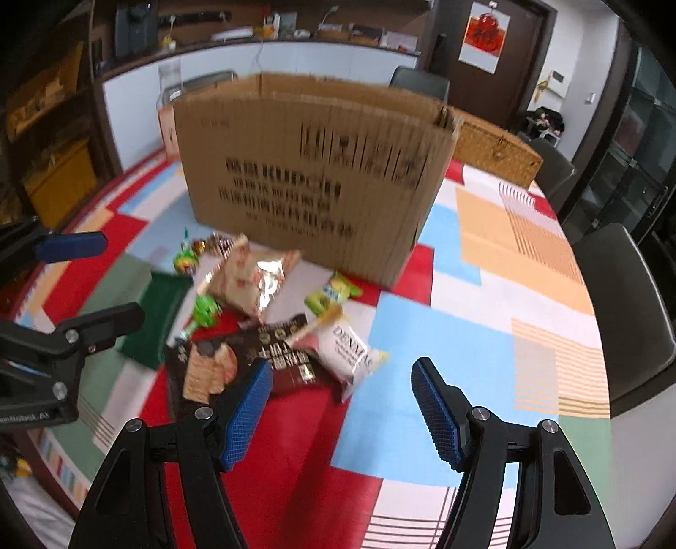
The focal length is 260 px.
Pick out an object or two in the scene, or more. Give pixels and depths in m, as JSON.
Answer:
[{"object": "white bag", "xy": [349, 353], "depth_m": 0.172}]

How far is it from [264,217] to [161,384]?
6.65 inches

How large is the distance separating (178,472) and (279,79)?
0.402 meters

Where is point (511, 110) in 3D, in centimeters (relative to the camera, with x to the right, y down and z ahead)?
(149.0, -159.2, 150.9)

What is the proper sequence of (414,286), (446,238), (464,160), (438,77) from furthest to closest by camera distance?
(438,77), (464,160), (446,238), (414,286)

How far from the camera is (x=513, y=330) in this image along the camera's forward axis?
23.3cm

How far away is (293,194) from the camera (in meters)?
0.189

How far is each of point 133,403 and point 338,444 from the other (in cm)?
16.8

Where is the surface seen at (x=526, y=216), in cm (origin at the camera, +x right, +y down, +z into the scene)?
(35.0, -14.3, 38.9)

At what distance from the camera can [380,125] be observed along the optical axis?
4.99 inches

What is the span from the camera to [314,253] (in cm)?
23.3

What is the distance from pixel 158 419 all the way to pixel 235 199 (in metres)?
0.199

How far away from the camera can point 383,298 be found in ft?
0.776

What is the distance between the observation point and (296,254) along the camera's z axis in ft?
0.679

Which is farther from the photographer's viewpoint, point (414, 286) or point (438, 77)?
point (438, 77)

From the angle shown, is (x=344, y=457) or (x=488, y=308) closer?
(x=344, y=457)

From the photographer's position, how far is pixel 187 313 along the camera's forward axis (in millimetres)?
201

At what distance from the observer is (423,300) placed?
241 millimetres
